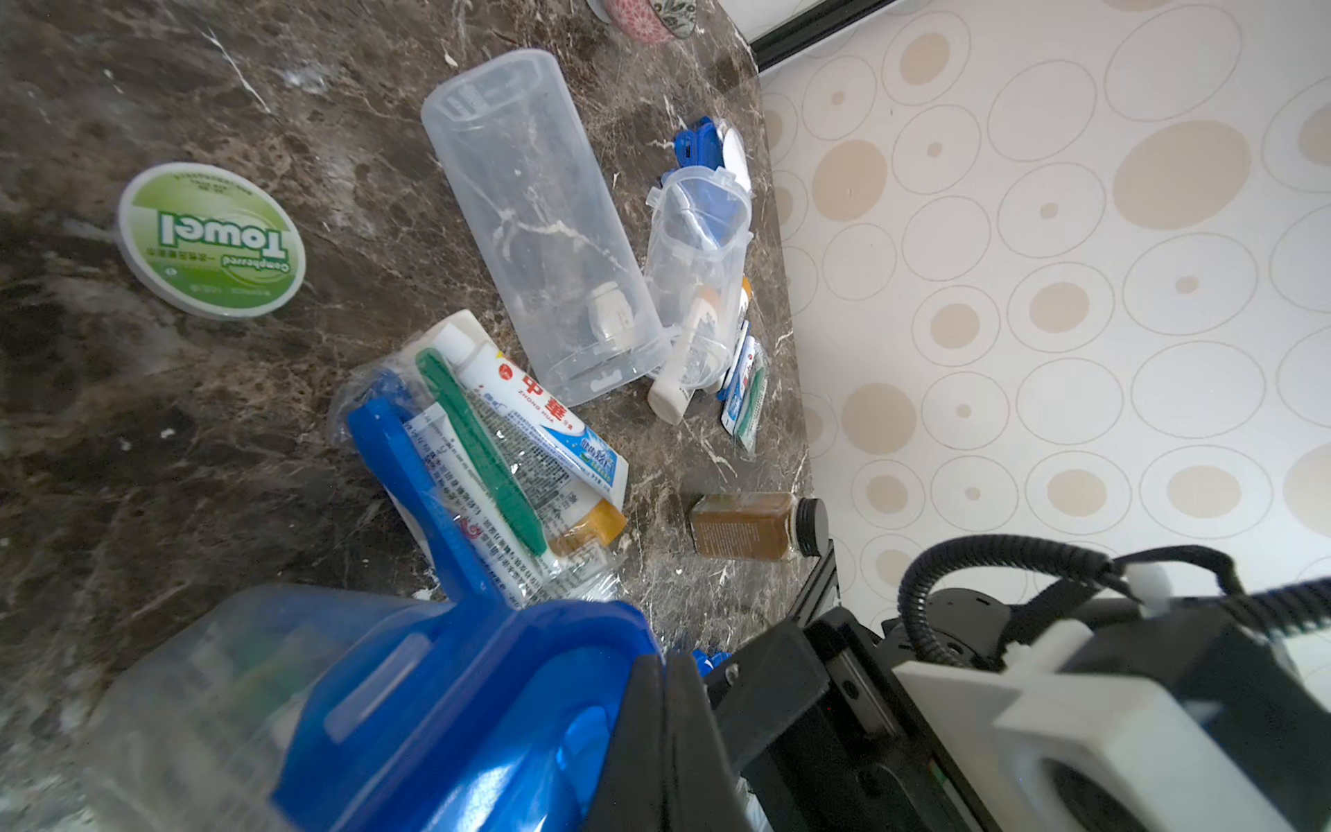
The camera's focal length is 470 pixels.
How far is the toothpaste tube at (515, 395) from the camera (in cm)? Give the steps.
Real span ≈ 10.6 cm
Opposite edges: (440, 323), (623, 499)
Span in the image = sqrt((623 - 440)^2 + (499 - 323)^2) = 254 px
Distance = focal length * real span / span in the image = 470 * 10.6 / 254 = 19.6 cm
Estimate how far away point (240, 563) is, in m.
0.157
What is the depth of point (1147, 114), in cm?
52.9
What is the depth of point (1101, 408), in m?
0.584
